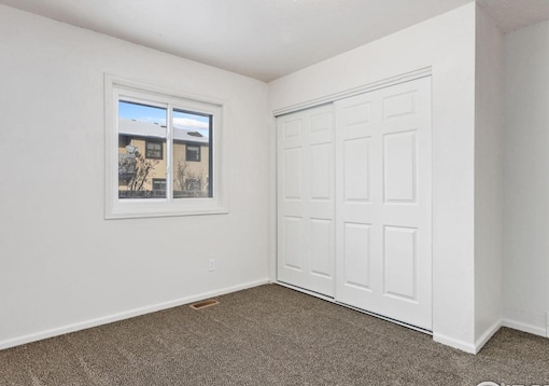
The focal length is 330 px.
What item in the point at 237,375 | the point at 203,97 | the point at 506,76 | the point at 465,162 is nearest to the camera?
the point at 237,375

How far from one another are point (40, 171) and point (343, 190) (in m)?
2.58

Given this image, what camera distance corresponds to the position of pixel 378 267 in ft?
9.78

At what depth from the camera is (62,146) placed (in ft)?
8.20

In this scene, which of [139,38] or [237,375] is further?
[139,38]

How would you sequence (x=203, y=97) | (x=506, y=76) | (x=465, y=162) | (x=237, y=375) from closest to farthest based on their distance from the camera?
1. (x=237, y=375)
2. (x=465, y=162)
3. (x=506, y=76)
4. (x=203, y=97)

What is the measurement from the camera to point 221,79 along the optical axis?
3545mm

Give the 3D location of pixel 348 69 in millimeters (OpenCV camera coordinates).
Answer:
(677, -1139, 3144)

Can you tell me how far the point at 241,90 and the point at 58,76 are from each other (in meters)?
1.81

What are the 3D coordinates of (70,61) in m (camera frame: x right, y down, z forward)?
(-1.61, -1.03, 2.56)

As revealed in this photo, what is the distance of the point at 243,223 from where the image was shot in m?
3.74

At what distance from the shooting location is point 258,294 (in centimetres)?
352

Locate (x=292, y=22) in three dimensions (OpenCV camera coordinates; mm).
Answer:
(131, -1313, 2606)

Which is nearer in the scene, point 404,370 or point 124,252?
point 404,370

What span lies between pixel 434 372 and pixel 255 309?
156 cm

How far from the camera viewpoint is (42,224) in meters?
2.39

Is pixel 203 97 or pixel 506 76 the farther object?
pixel 203 97

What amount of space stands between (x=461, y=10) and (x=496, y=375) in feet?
7.94

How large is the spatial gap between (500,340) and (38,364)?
3.26 metres

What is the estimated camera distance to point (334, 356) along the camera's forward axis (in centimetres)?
221

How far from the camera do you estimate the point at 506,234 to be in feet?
9.34

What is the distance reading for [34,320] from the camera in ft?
7.67

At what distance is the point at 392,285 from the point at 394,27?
2.12m
